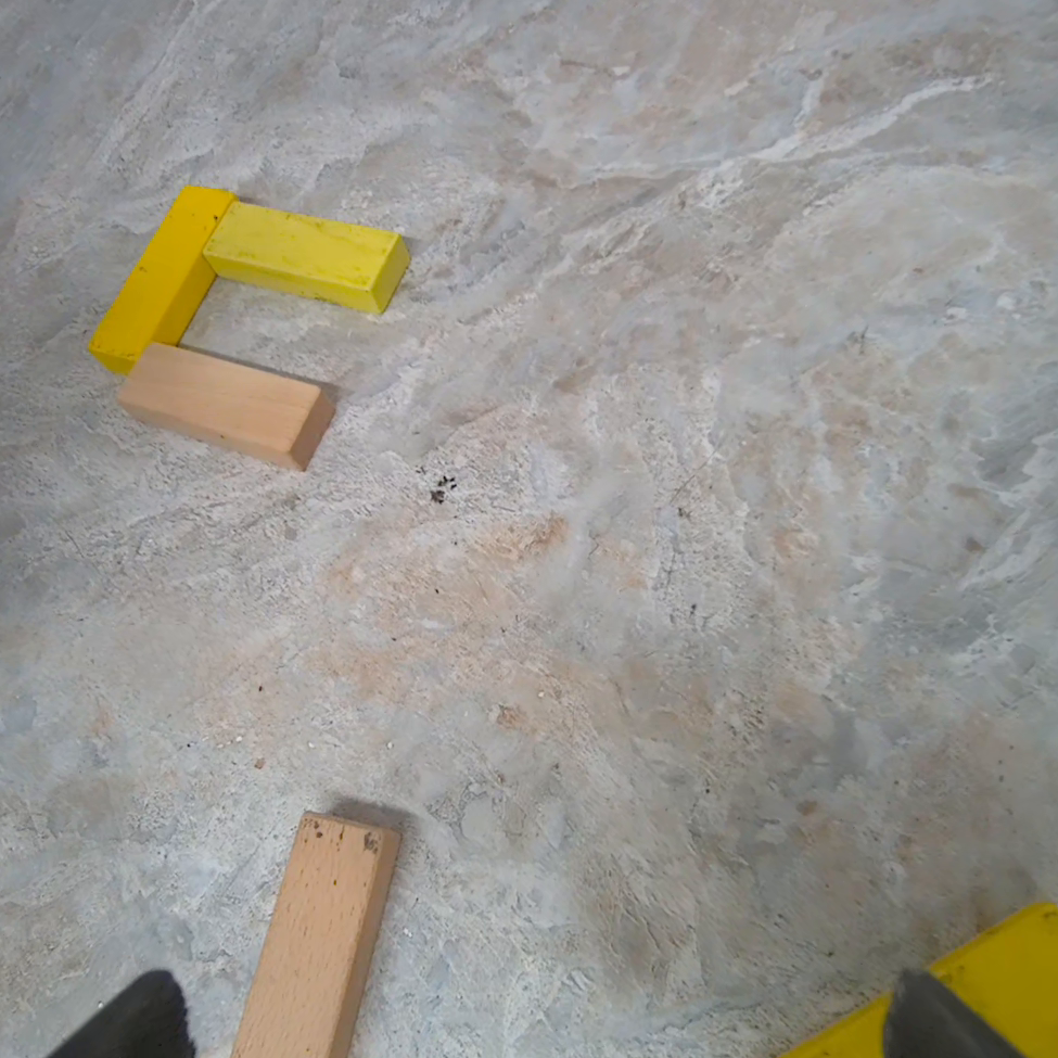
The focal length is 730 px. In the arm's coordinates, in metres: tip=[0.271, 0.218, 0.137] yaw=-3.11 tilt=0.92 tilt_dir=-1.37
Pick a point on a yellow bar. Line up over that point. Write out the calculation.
Yellow bar: pixel (342, 264)
Spot straight below the gripper: (618, 975)
Error right in the picture ≈ -0.103 m
Error up in the picture ≈ 0.247 m
Picture right, in the arm's axes = (cos(yaw), sin(yaw)) = (cos(-3.11), sin(-3.11)) = (-1.000, -0.032)
Picture up, in the arm's axes = (-sin(yaw), cos(yaw)) = (0.032, -1.000)
Move = error right × picture right + error up × picture up = -0.103 × (-1.000, -0.032) + 0.247 × (0.032, -1.000) = (0.111, -0.244) m
Goal = tip + move = (0.271, 0.218) + (0.111, -0.244) = (0.382, -0.026) m
Distance to move = √(0.111² + (-0.244)²) = 0.268 m
Already lined up (within 0.02 m)? 0.268 ≥ 0.02, so no
